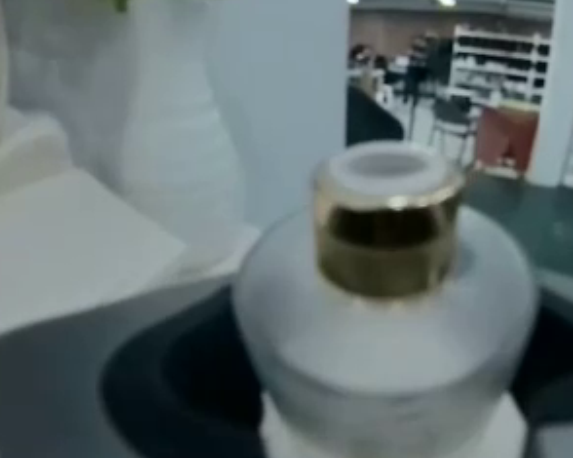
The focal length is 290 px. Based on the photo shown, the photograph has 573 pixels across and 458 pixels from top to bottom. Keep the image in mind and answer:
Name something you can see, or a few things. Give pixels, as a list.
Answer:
- small bottle (382,308)

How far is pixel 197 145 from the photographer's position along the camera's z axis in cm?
21.4

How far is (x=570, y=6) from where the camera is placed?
3.127ft

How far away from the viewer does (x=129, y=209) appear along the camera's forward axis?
15.8 centimetres

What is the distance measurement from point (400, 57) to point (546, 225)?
3.405 meters

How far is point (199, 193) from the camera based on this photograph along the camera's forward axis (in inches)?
8.68

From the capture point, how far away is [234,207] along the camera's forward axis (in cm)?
25.0

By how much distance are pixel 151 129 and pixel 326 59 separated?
380mm

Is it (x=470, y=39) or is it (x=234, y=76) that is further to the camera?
(x=470, y=39)

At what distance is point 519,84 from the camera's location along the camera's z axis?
9.564 ft

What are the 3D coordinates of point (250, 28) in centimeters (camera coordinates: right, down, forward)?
(-5.5, -22.3, 29.4)

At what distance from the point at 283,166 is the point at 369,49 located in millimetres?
4527

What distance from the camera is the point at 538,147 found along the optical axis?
5.436 feet

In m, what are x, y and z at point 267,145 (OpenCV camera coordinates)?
(-0.028, -0.112, 0.402)

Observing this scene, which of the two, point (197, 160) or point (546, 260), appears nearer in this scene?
point (197, 160)

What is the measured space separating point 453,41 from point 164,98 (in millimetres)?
4529

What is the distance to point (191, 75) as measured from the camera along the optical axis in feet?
0.633

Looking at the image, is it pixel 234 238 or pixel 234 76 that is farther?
pixel 234 76
